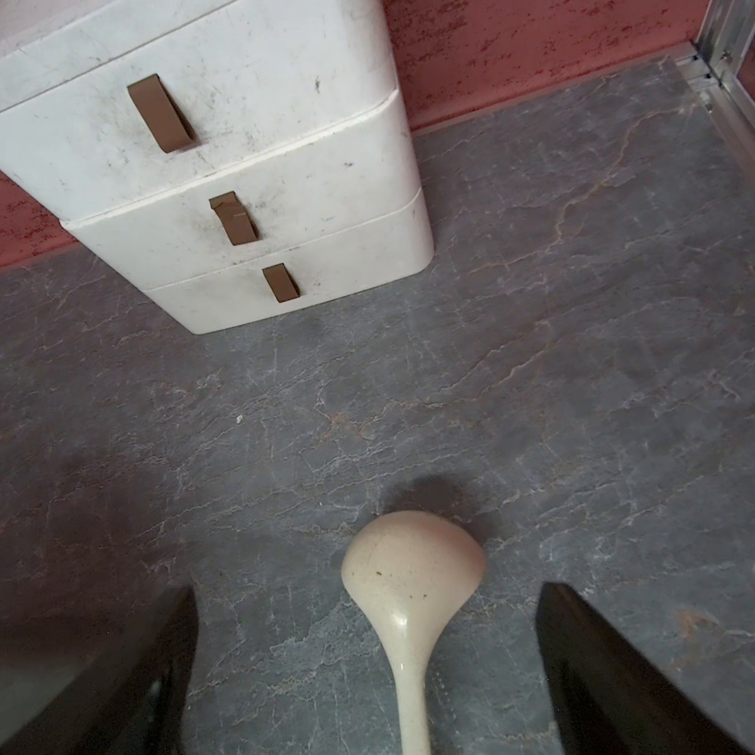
Does the handle near <156, 106> sit on the left-hand side of the gripper in this picture?
yep
how far do I still have to push forward to be even with the spoon near <412, 562>
In millimetres, please. Roughly is fine.
110
Say whether the spoon near <412, 562> is left of the gripper.
nope
From the hand camera, give the handle near <156, 106>'s vertical offset from the gripper centerline. In millimetres, please. Roughly is fine. Use signs: + is down.
-105
Along the gripper's pointing direction, how far is the fingertip plane from the handle near <156, 106>? In millimetres, please. Roughly is fine.
216
